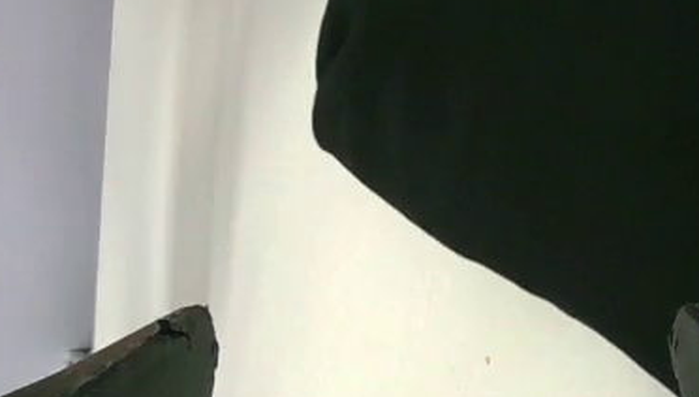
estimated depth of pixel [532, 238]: 31.1 cm.
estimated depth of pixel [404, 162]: 36.0 cm.
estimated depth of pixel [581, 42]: 29.4 cm.
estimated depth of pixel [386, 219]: 41.4 cm.
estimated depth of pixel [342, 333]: 44.7 cm.
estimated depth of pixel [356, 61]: 38.3 cm.
